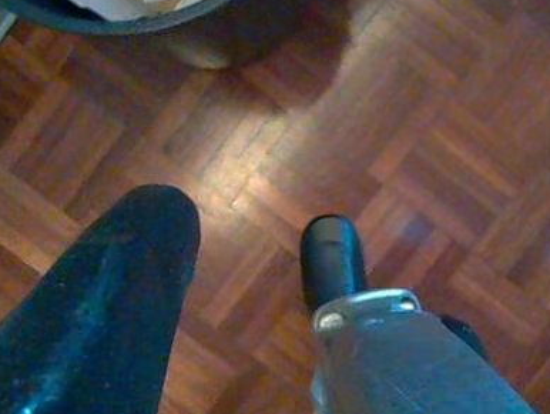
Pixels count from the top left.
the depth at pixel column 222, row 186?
25.6in, roughly.
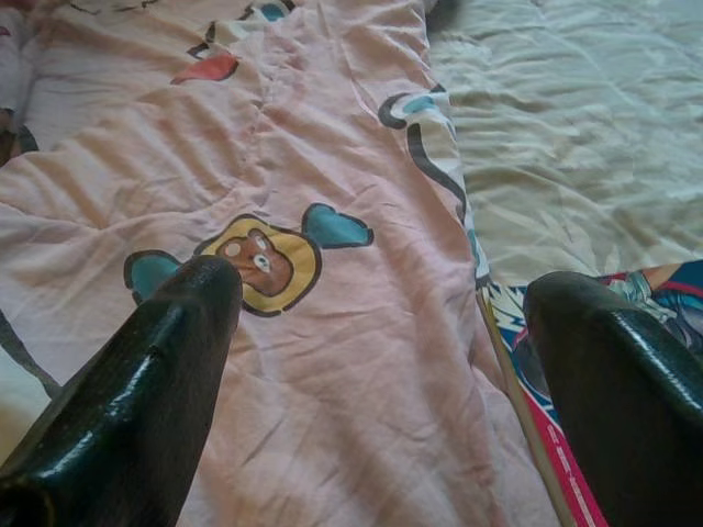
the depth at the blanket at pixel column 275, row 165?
11.9in, roughly.
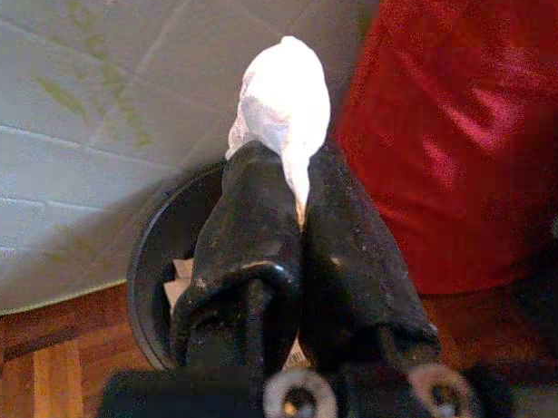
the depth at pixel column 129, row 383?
1.9in, roughly.
